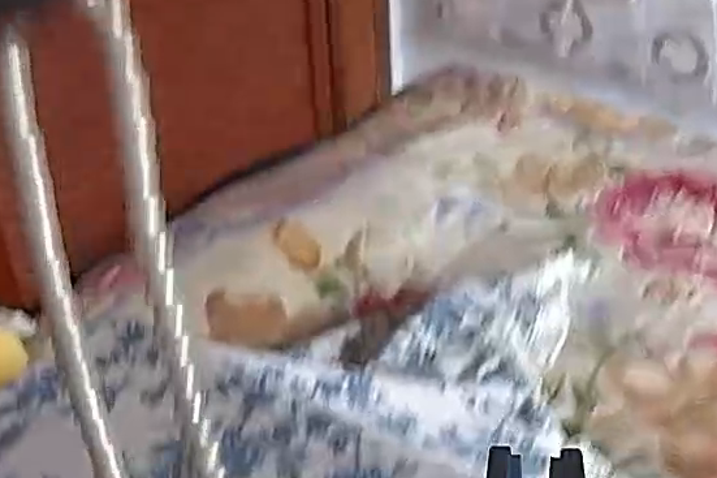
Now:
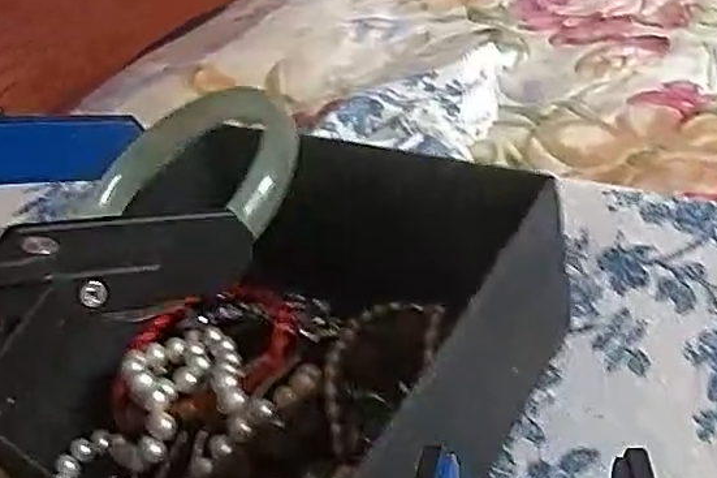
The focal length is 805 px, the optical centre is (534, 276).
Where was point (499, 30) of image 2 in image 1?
[574, 236]
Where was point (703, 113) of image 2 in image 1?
out of view
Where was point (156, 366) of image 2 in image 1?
out of view
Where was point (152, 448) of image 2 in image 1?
out of view
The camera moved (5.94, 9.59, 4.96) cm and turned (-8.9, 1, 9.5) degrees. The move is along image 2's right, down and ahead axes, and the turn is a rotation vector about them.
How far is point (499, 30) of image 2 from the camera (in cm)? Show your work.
In image 1: (574, 236)
Lens distortion: too large to triangulate
Depth by eye ≈ 104.9 cm
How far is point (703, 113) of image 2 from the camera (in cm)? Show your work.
In image 1: out of view, so can't triangulate
Depth by eye ≈ 82.4 cm
